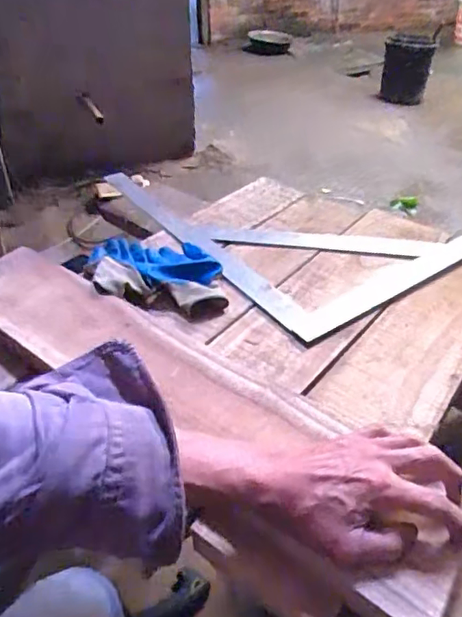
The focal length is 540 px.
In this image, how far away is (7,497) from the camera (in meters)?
0.334

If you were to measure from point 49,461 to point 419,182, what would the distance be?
225.9 centimetres

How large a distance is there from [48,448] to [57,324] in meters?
0.335

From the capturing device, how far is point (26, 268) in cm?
75.3

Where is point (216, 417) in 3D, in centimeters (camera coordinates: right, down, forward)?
(-1.3, 10.6, 55.2)

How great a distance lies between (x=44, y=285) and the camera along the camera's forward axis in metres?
0.723

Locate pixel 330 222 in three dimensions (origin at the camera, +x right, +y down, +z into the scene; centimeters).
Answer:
(17.2, -14.8, 90.9)

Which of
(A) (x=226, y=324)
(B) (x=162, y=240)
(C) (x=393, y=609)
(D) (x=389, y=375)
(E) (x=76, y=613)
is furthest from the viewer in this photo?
(B) (x=162, y=240)

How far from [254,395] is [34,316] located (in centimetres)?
29.6

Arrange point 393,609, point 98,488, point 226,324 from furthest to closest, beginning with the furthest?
1. point 226,324
2. point 393,609
3. point 98,488

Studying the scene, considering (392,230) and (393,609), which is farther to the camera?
(392,230)

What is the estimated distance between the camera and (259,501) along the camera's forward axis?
438mm

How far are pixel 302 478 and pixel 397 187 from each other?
2.108m

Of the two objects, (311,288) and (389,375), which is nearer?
(389,375)

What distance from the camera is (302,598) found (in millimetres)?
444

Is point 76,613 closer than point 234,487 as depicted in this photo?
No

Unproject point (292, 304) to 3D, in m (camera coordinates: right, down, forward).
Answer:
(0.086, -0.007, 0.748)

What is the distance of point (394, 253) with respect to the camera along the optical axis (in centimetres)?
83.6

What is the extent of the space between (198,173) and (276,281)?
1.395m

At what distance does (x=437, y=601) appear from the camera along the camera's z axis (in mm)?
415

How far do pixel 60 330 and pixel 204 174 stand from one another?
5.065 feet

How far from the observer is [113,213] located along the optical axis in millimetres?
1038

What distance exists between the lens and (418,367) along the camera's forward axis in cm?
65.2
